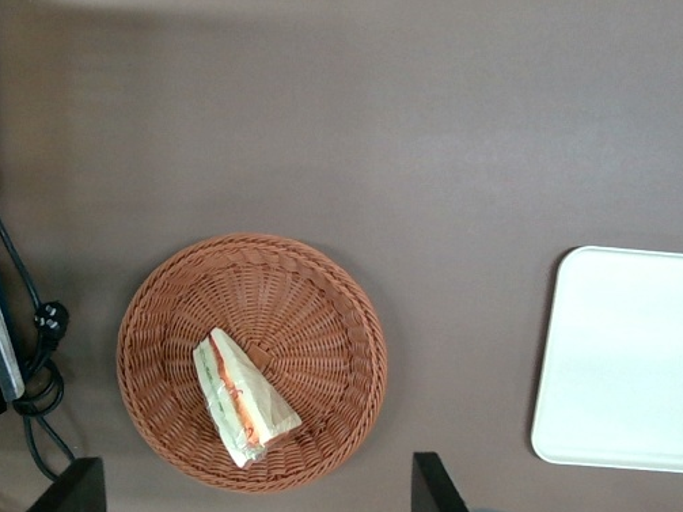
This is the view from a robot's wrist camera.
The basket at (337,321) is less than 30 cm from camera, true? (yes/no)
no

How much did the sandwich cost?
The photo can't tell us what the sandwich cost.

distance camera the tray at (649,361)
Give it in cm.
61.9 cm

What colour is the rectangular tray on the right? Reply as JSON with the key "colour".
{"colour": "white"}

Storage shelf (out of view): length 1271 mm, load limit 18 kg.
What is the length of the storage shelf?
The storage shelf is 1271 mm long.

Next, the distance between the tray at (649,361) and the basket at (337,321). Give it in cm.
37.1 cm

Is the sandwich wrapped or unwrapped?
Wrapped in clear plastic

